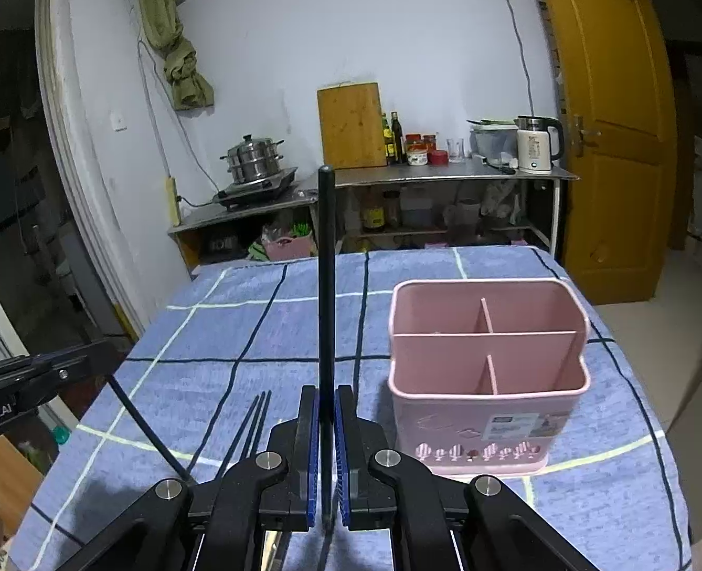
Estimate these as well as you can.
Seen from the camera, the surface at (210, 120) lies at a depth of 1.5 meters.
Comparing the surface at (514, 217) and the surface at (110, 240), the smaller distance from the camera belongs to the surface at (110, 240).
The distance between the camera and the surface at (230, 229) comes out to 1.5 meters.
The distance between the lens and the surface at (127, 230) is 1.1 meters.
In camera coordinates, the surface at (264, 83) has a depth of 1.4 meters.
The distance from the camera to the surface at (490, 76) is 1.3 meters.
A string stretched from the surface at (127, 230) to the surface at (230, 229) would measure 0.5 meters.
